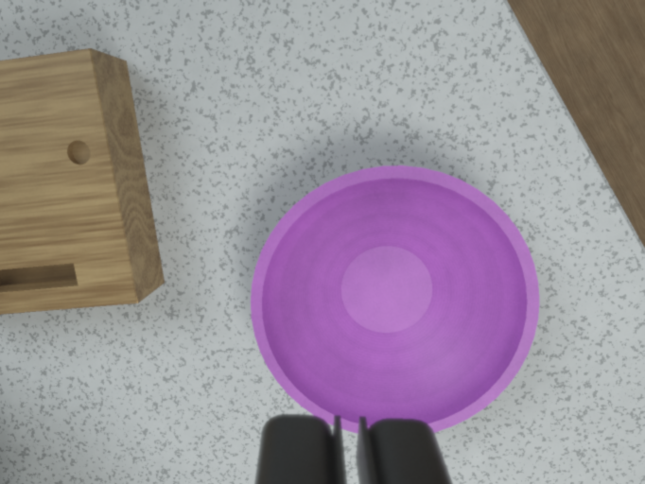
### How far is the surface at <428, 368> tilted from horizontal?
35 deg

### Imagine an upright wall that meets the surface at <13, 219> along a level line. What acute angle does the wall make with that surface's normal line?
0 deg

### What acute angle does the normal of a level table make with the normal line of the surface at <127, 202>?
90 deg

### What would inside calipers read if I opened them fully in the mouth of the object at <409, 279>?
110 millimeters

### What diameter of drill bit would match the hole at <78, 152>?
10 millimeters

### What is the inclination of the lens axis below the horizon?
78 deg

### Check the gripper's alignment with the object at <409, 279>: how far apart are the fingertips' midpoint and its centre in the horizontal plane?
25 millimeters

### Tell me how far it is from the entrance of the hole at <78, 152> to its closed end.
4 millimeters

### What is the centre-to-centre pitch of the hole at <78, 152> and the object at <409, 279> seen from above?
144 millimeters

